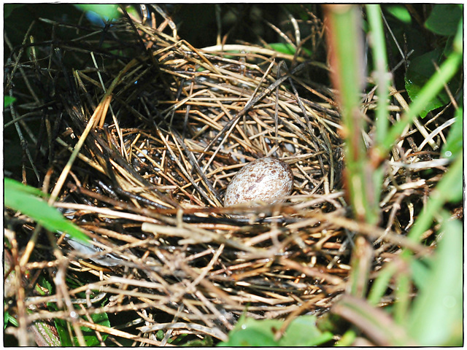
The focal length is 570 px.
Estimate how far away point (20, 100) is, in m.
0.186
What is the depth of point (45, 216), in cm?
11.9
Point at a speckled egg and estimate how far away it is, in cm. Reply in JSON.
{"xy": [260, 182], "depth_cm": 18.6}
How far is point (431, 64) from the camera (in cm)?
15.9
